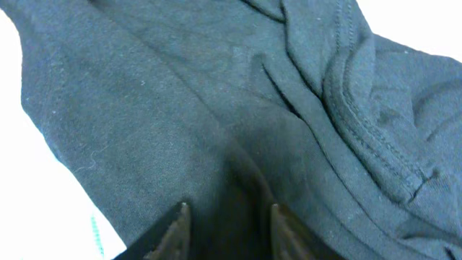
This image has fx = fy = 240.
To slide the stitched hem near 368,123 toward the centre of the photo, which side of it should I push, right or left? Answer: Right
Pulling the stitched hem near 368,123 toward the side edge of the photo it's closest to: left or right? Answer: Right
